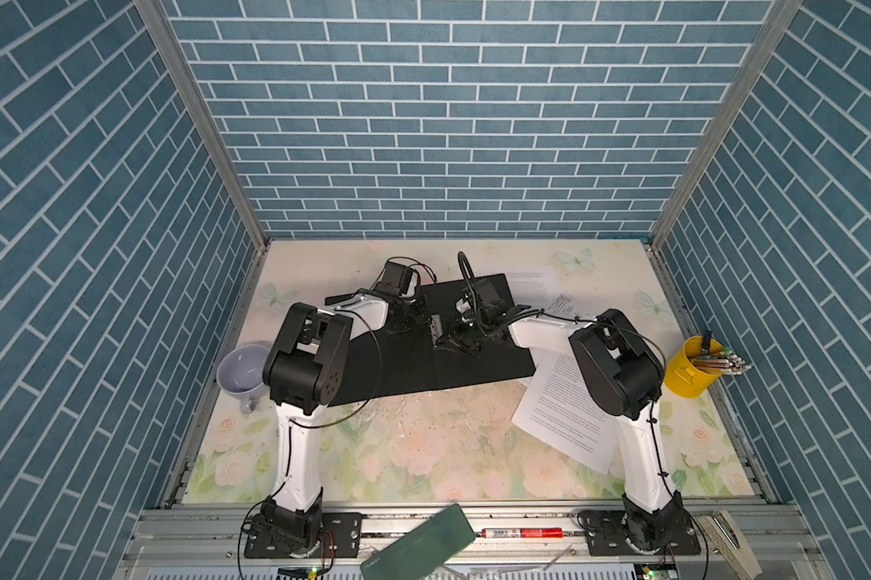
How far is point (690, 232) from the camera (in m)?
1.126
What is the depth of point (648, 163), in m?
1.080
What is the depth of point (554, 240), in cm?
128.7
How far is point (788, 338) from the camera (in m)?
0.798
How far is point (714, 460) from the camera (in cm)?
84.3
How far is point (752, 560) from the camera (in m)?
0.707
